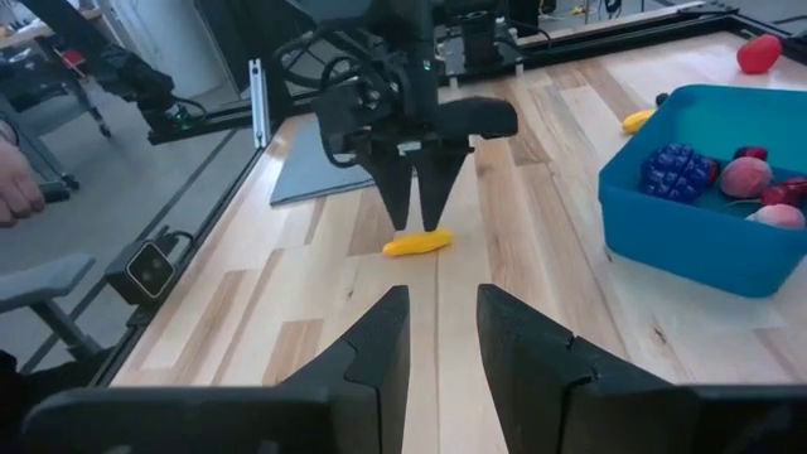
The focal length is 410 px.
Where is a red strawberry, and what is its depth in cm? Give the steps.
Position in the image: (758, 54)
Opposite edges: (753, 39), (768, 70)
Size in pixels = sqrt((768 - 753)^2 + (70 - 39)^2) = 34 px
Real size: about 4.1 cm
Distance from the camera = focal length * real size / size in pixels = 410 * 4.1 / 34 = 49.4 cm
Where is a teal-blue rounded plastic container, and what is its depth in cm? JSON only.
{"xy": [696, 240], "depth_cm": 26.6}
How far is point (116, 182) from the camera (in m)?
2.762
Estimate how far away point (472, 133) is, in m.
0.289
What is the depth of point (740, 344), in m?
0.248
